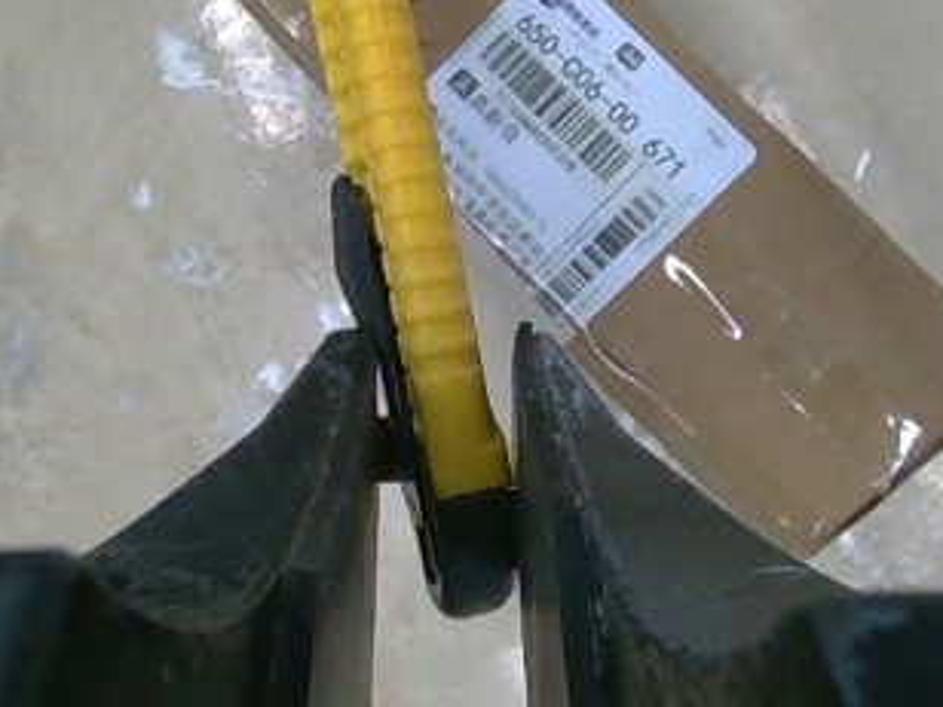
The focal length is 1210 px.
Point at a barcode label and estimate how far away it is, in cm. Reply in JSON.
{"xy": [522, 71], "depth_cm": 31.6}
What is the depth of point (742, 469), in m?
0.303
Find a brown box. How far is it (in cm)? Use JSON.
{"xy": [788, 353], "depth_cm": 30.2}
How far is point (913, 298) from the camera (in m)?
0.296
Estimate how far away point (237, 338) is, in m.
0.406
